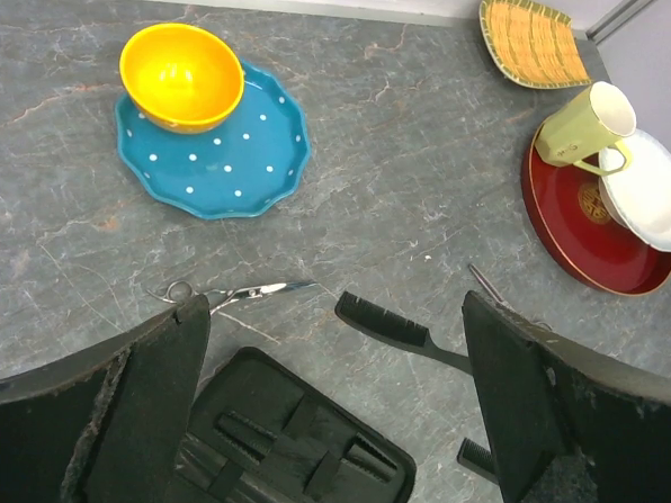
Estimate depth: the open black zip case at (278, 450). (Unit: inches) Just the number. 16.3
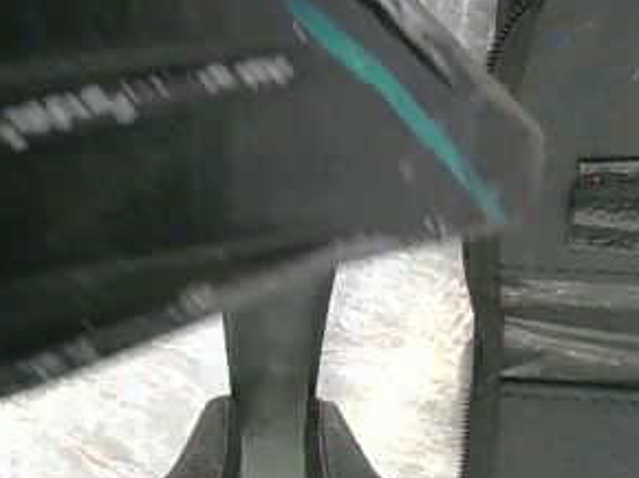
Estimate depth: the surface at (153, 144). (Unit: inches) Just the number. 3.3
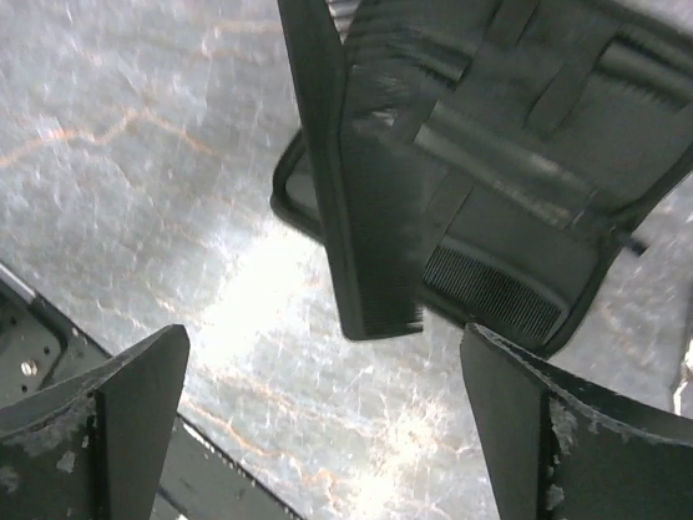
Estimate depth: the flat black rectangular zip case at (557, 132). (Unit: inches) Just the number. 11.9
